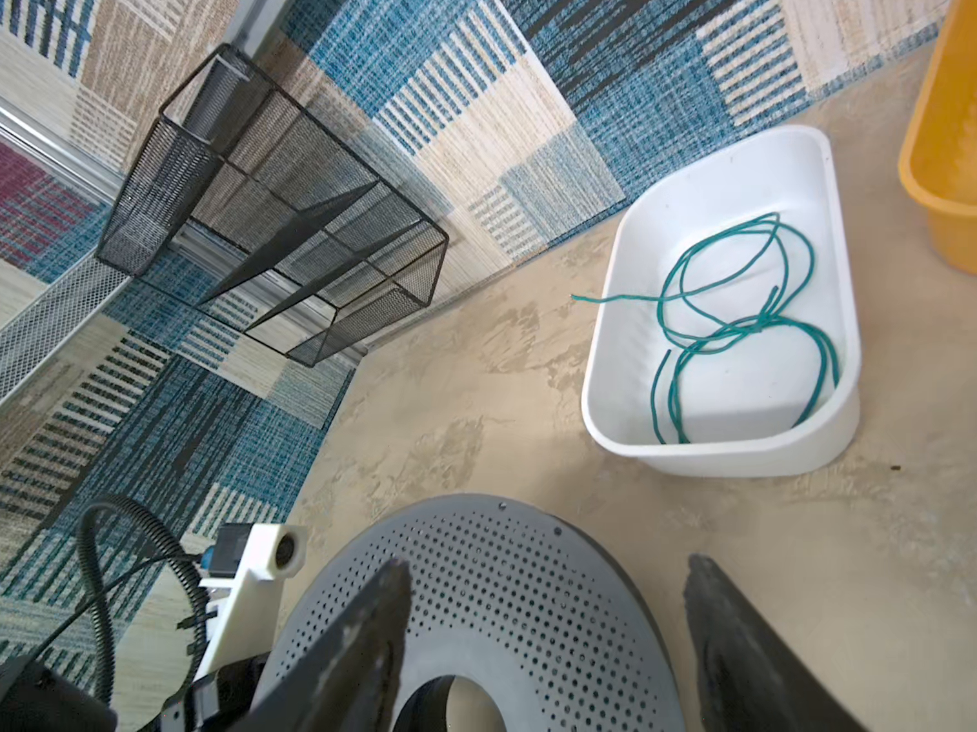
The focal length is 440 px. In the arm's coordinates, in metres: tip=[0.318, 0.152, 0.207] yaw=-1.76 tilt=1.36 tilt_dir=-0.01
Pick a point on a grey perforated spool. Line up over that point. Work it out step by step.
Grey perforated spool: at (531, 617)
Spot straight below the gripper: (807, 720)
Gap right in the picture: about -0.071 m
Gap up in the picture: about 0.027 m
Picture right, in the arm's axes = (cos(yaw), sin(yaw)) = (cos(-1.76), sin(-1.76)) = (-0.188, -0.982)
Picture up, in the arm's axes = (-sin(yaw), cos(yaw)) = (0.982, -0.188)
Move = gap right * picture right + gap up * picture up = -0.071 * (-0.188, -0.982) + 0.027 * (0.982, -0.188) = (0.040, 0.065) m
Target = tip + move = (0.318, 0.152) + (0.040, 0.065) = (0.358, 0.217) m
Length of the move = sqrt(0.040^2 + 0.065^2) = 0.076 m
Lined up before moving (within 0.02 m)? 0.076 >= 0.02, so no
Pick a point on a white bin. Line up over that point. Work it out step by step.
White bin: at (746, 389)
Spot straight below the gripper: (807, 720)
Gap right in the picture: about 0.033 m (as if seen from straight overhead; perspective puts the point's pixel left of the landing spot)
Gap up in the picture: about 0.164 m
Picture right, in the arm's axes = (cos(yaw), sin(yaw)) = (cos(-1.76), sin(-1.76)) = (-0.188, -0.982)
Picture up, in the arm's axes = (-sin(yaw), cos(yaw)) = (0.982, -0.188)
Move = gap right * picture right + gap up * picture up = 0.033 * (-0.188, -0.982) + 0.164 * (0.982, -0.188) = (0.155, -0.063) m
Target = tip + move = (0.318, 0.152) + (0.155, -0.063) = (0.473, 0.089) m
Length of the move = sqrt(0.155^2 + (-0.063)^2) = 0.167 m
Lined up before moving (within 0.02 m)? 0.167 >= 0.02, so no
